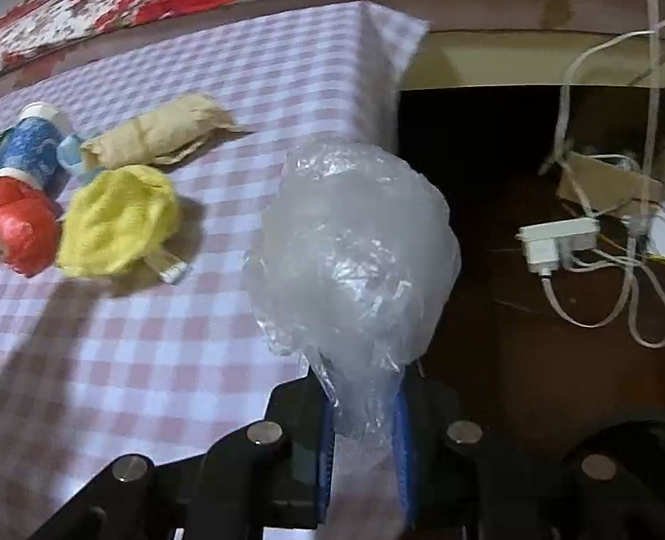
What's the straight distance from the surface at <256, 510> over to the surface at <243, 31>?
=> About 0.531 meters
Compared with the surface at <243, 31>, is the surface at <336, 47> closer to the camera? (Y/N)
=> Y
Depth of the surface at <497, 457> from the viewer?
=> About 0.071 meters
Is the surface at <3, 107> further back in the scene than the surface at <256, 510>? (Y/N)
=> Y
